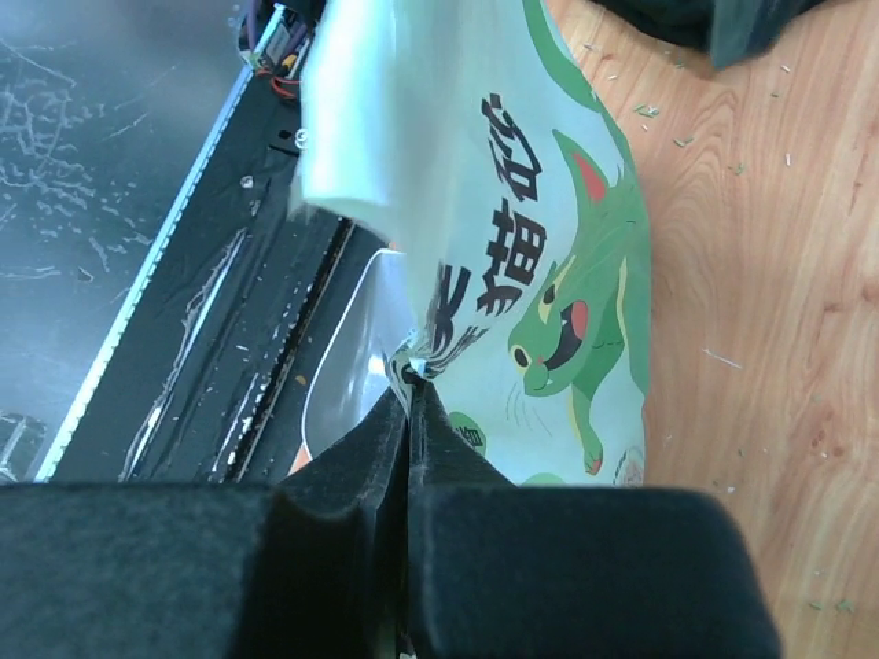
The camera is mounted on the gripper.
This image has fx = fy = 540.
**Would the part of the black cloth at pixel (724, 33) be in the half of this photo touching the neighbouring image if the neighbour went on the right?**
yes

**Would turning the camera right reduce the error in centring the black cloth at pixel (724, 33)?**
yes

